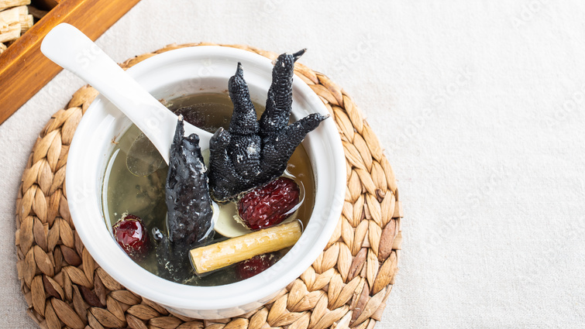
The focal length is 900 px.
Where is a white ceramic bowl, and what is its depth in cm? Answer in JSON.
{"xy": [173, 86], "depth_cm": 44.8}
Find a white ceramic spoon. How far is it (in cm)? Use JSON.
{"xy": [128, 101], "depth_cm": 42.6}
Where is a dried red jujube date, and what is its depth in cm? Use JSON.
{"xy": [269, 203], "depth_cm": 44.6}
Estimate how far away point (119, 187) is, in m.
0.467
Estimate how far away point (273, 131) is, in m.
0.423
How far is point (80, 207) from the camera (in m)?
0.406
